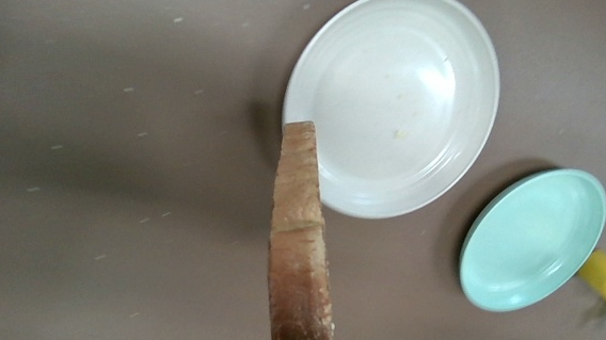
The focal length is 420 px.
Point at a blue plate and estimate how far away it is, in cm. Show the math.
Location: (535, 235)
Edge pixels: (466, 294), (598, 181)
Size in the image = √((598 - 466)² + (294 - 181)²) = 174 px
Real size ≈ 20.3 cm
Distance from the camera = focal length · real size / size in the image = 420 · 20.3 / 174 = 49.0 cm
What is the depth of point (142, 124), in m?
0.325
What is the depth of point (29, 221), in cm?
33.5
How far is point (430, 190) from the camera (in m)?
0.418
